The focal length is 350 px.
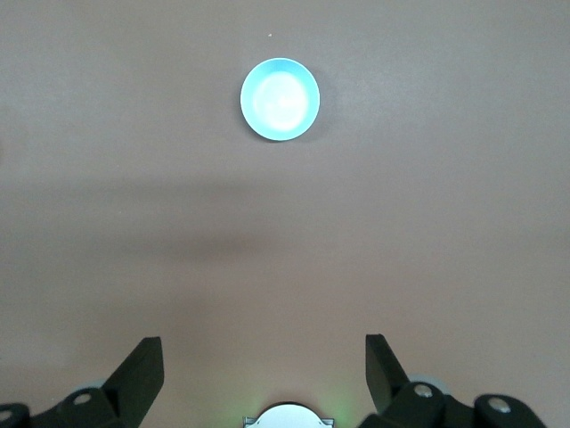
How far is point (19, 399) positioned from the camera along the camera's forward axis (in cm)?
69.8

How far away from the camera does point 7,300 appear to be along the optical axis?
0.647 m

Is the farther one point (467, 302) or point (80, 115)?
point (467, 302)

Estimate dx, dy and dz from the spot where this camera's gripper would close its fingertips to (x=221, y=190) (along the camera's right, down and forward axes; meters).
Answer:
(-0.103, -0.103, 0.431)

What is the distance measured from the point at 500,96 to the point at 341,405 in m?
0.639

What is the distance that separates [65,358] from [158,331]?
20.1 cm

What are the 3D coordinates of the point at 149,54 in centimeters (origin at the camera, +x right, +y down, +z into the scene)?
(-22.0, -25.5, 54.4)

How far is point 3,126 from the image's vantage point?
57.3 cm

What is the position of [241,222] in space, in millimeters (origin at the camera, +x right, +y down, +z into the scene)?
(-80, 12, 608)

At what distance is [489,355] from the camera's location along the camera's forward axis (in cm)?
66.5

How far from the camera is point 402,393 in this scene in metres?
0.105

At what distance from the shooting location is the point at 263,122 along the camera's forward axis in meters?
0.565

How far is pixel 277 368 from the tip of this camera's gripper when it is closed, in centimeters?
56.6

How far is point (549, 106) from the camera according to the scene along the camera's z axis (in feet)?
1.823

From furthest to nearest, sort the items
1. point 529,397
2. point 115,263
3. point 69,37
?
point 529,397
point 115,263
point 69,37

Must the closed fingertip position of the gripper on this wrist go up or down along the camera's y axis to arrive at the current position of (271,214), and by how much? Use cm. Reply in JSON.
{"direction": "up", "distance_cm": 6.1}

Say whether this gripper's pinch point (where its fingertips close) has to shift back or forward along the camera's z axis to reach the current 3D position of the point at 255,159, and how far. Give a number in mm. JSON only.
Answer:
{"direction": "forward", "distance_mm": 418}

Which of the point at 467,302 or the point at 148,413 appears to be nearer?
the point at 467,302

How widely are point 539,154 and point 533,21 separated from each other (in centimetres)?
20.6

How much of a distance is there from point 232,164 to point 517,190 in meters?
0.493

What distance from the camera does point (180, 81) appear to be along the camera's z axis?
554 mm

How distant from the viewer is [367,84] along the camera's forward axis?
1.813 ft

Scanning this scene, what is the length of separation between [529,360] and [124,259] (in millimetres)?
798

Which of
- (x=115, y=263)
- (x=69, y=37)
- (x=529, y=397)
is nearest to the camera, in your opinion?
(x=69, y=37)

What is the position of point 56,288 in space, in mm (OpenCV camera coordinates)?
(-433, 137, 641)

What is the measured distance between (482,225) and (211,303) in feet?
1.671

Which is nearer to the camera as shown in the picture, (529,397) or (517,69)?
(517,69)
